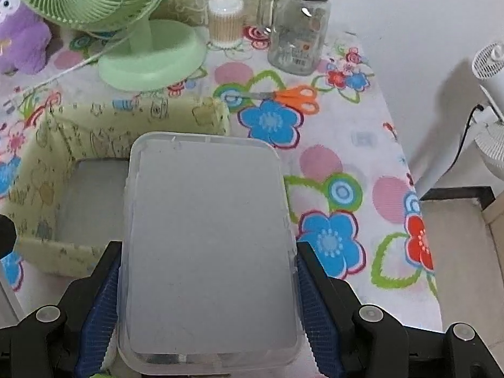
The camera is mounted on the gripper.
Give me the width of the frosted plastic box at (207, 276), please. Tell me briefly.
Just about 6 cm.
How far off is the frosted plastic box at (207, 276) from whoever took this picture? Answer in a sentence.
It's roughly 10 cm from the lens.
